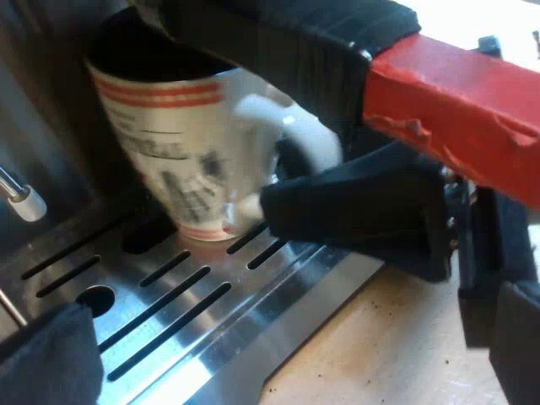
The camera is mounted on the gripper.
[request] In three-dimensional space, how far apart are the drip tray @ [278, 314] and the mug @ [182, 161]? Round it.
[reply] Approx. 3 inches
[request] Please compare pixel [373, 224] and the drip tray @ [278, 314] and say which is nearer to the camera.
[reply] Pixel [373, 224]
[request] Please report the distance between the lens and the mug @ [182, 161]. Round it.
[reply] Approx. 8 inches
